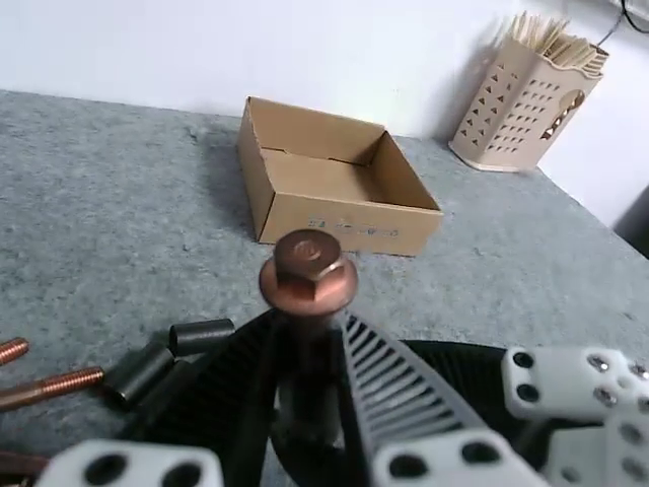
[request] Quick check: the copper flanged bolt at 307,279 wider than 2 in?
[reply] no
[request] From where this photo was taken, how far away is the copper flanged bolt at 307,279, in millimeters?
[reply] 98
